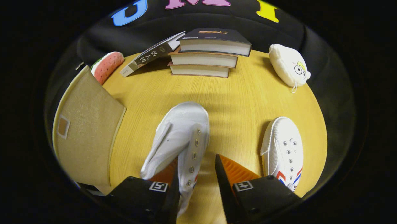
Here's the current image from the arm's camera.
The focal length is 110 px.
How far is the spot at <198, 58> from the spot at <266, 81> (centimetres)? 20.8 centimetres.
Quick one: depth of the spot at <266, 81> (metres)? 0.259 metres.
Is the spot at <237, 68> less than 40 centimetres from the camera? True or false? True.
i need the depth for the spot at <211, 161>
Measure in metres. 0.159 metres.
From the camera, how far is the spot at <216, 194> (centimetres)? 12.1 centimetres.
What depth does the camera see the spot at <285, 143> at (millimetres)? 131 millimetres.
